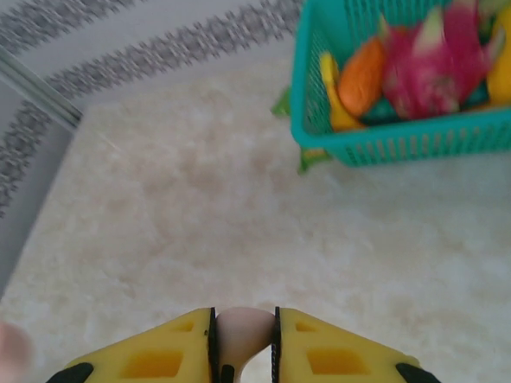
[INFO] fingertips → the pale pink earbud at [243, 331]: 0.3 inches
